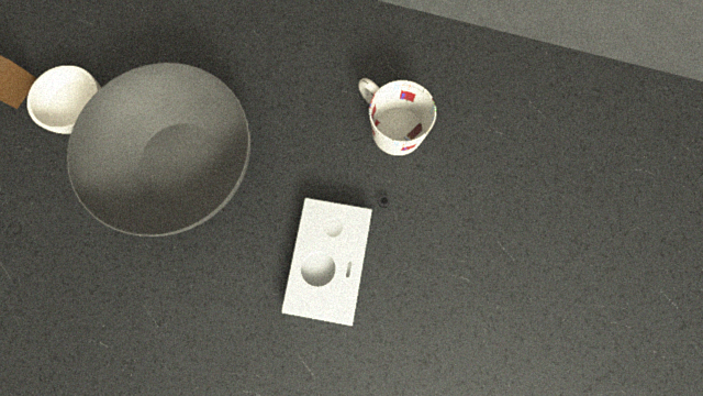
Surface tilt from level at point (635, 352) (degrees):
0
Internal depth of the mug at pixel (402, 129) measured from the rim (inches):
2.2
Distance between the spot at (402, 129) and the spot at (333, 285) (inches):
8.0
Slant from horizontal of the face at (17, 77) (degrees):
90
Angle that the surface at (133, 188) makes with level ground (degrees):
33
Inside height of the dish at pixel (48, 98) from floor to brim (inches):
0.9
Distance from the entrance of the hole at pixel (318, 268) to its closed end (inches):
0.5
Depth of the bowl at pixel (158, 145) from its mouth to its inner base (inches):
2.3
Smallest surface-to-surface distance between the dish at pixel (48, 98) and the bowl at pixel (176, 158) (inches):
1.0
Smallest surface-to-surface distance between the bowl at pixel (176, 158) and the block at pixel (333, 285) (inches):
2.8
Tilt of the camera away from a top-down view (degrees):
13
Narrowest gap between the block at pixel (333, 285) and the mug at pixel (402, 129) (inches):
2.9
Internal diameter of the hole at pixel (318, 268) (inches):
1.5
